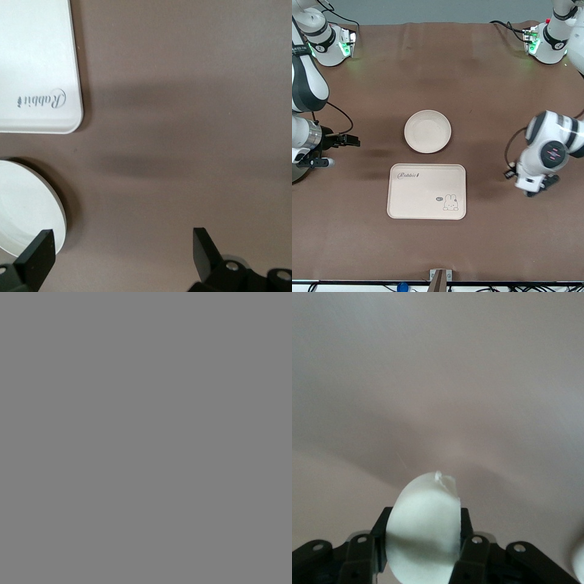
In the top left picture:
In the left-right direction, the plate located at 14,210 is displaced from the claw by 21.7 centimeters to the left.
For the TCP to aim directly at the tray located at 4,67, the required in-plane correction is 18.3 centimeters to the left and 15.4 centimeters up.
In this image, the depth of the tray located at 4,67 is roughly 34.0 centimeters.
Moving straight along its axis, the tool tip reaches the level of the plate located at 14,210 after 25.9 centimeters.
